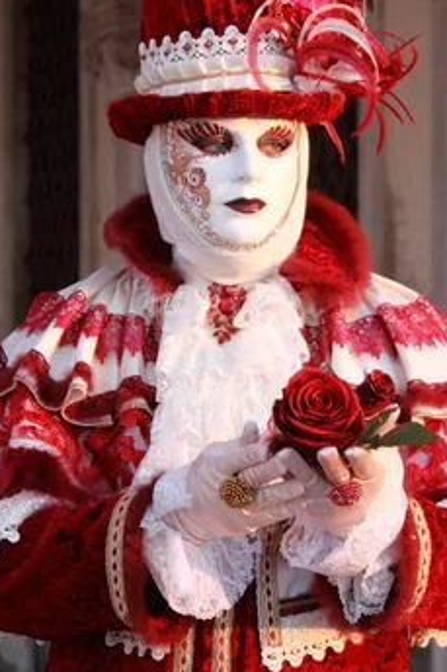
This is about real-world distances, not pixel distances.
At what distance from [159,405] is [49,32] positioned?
7768mm

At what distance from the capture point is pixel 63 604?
2805 mm

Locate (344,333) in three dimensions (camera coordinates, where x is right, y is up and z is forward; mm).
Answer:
(156, 4, 2993)

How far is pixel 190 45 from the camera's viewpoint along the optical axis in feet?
9.67

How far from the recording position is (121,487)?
2944 millimetres

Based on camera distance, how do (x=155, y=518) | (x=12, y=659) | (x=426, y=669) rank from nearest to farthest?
(x=155, y=518) → (x=426, y=669) → (x=12, y=659)

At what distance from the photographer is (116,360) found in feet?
9.81

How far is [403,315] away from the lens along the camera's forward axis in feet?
9.79

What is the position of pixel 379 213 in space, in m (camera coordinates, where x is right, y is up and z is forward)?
(0.43, 0.34, 6.45)

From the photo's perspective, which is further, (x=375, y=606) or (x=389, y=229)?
(x=389, y=229)

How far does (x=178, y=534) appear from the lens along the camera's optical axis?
8.87ft

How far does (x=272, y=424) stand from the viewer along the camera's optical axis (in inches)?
103

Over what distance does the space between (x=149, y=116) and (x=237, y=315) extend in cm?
28

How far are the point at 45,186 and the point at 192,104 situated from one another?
7.76 metres

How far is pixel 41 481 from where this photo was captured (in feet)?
9.52

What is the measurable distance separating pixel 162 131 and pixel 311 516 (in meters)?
0.63

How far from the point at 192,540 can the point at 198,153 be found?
1.72 ft

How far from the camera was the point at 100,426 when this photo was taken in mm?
2960

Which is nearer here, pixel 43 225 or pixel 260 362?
pixel 260 362

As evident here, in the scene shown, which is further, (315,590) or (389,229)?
(389,229)

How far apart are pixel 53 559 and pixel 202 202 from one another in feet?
1.61

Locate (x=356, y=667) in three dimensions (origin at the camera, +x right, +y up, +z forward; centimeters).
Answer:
(17, -41, 289)

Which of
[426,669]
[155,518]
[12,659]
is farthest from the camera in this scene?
[12,659]
